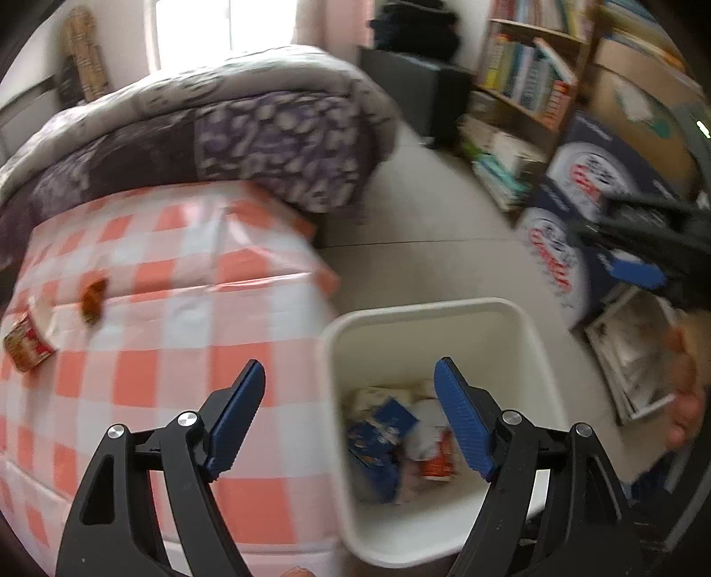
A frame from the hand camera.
Which has the lower depth value, the purple quilt located at <231, 129> or point <281, 492>?
Answer: Point <281, 492>
What's the range from the camera to point <581, 258>? A rough figure will do.
Answer: About 50 cm
Checking: how far is the orange checked tablecloth located at <177, 320> from my camera right now? A rough figure will do.
Answer: About 23 cm
Is the white trash bin located at <426, 310> more in the foreground than the blue biscuit box located at <378, 436>? Yes or no?
Answer: Yes
What's the as-the-crow-flies distance from the orange checked tablecloth located at <177, 320> to point <304, 476>? A rough figure will do.
Answer: About 18 cm
Say how far the purple quilt located at <231, 129> is from the blue biscuit box located at <378, 436>. A rough figure will do.
Answer: About 53 cm
In terms of distance to the camera, which is greater: point <304, 476> or point <453, 259>?
Answer: Point <453, 259>
